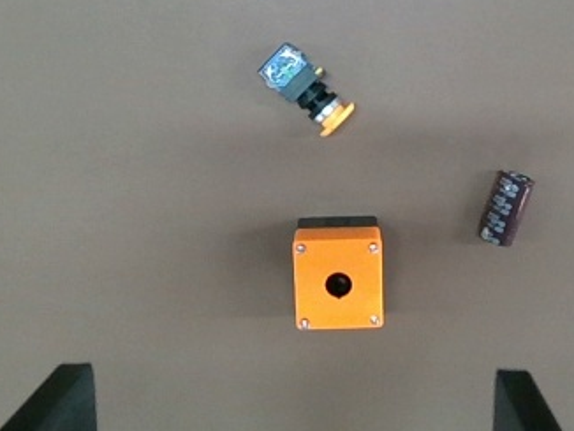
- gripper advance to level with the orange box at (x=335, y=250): 382 mm
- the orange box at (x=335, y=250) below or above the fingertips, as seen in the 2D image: above
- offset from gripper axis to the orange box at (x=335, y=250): 6 mm right and 76 mm down
